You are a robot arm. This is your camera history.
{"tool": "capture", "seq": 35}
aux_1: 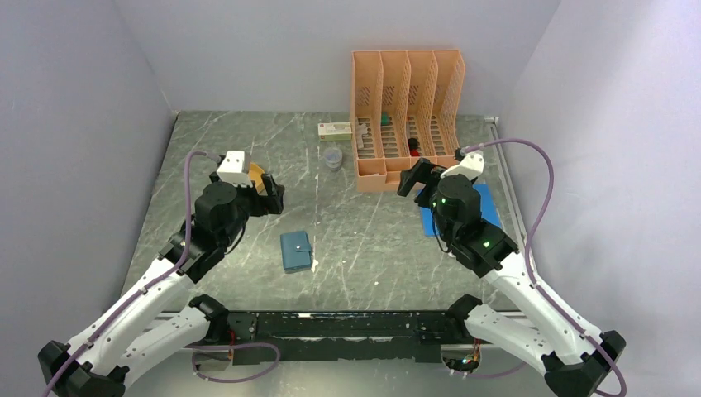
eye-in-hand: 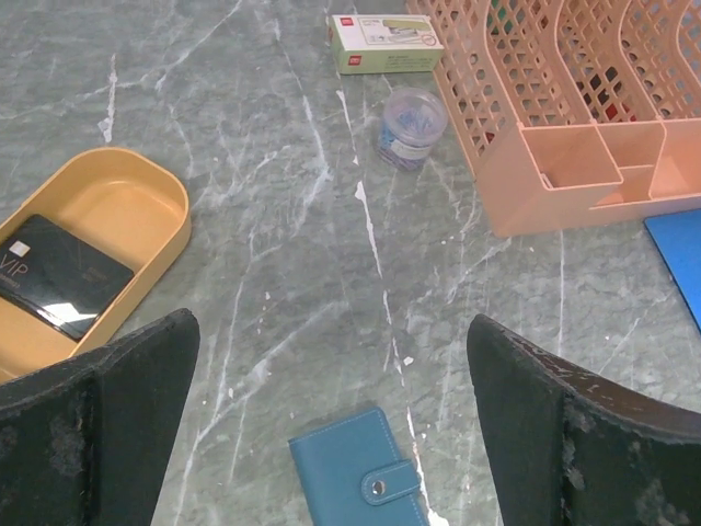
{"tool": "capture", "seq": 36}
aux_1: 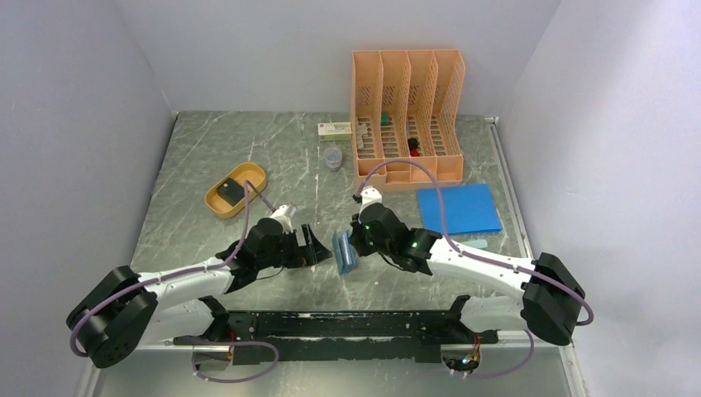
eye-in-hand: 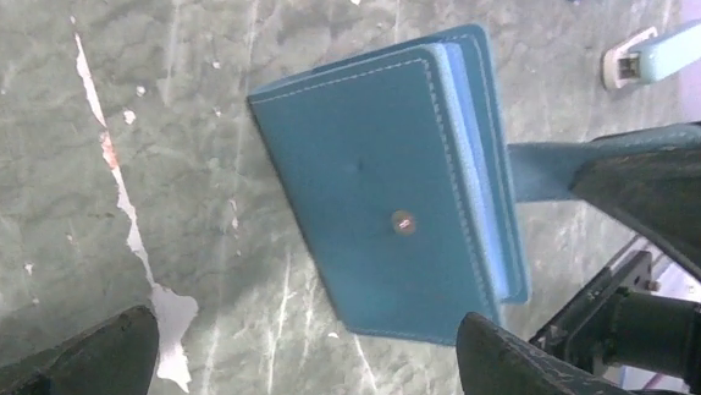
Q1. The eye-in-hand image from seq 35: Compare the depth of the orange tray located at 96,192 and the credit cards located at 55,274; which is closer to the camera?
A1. The credit cards

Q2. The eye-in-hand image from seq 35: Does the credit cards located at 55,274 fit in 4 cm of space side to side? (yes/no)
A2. No

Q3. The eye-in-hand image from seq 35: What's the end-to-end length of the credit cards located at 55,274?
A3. 8.9 cm

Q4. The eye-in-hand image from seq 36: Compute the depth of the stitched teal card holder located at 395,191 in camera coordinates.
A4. 17.1 cm

